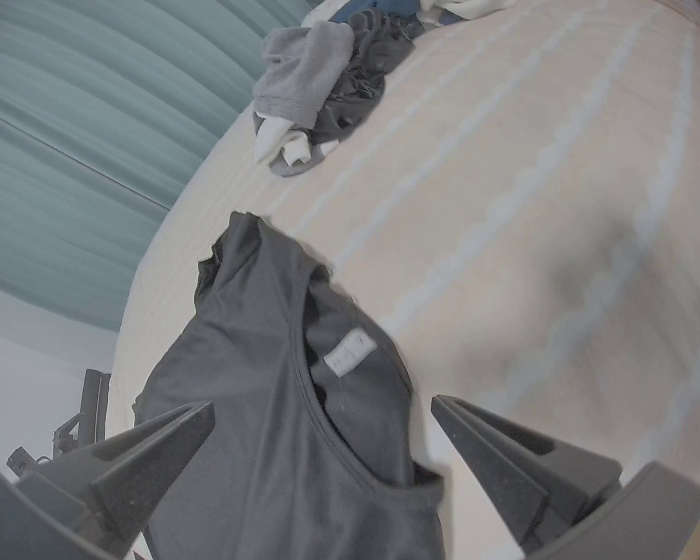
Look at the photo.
distance from camera to the point at (280,65)?

214 millimeters

Estimate depth: the point at (165,200).

1269 millimeters

Does the camera see the point at (246,475) from a shorter distance than the point at (113,267)? Return a boolean.

true

Find the depth of the point at (420,309).

149 millimeters

Straight-line distance, the point at (144,107) to the point at (113,267)?

1288 millimeters

The point at (527,318) and the point at (144,107): which is further from the camera?

the point at (144,107)

